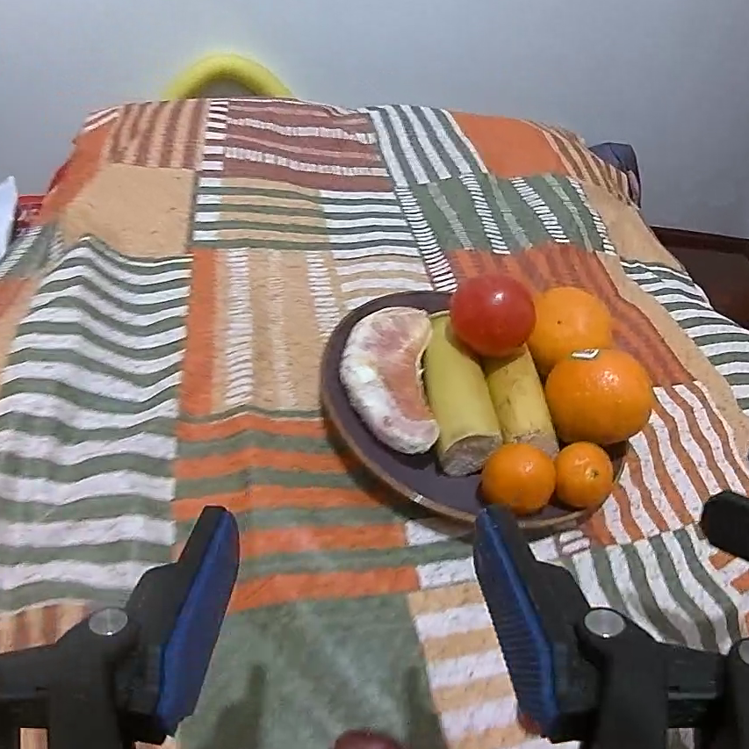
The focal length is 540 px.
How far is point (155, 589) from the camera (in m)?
0.084
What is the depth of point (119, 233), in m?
0.409
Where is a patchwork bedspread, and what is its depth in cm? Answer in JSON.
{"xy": [13, 463], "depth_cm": 24.3}
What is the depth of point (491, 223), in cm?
49.3
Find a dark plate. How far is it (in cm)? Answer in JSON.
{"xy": [413, 474], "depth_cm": 27.4}
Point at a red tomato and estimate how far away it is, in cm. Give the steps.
Position in the image: (491, 307)
Endpoints: (450, 316), (535, 316)
Size in pixels = 535 − 450 = 85 px
Real size ≈ 4.9 cm
Depth = focal length × real size ÷ size in pixels = 540 × 4.9 ÷ 85 = 31.1 cm
